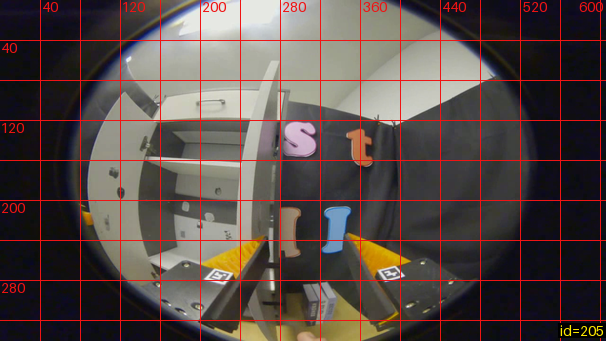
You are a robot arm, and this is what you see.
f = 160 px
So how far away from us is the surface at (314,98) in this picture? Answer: about 2023 mm
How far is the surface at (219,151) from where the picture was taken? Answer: about 657 mm
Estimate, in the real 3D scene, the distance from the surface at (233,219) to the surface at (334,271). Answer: about 721 mm
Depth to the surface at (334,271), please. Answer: about 778 mm
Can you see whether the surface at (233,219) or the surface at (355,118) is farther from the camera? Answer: the surface at (355,118)
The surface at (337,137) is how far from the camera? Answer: about 887 mm
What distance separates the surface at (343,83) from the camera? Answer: about 1627 mm
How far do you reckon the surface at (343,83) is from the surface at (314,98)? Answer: about 550 mm
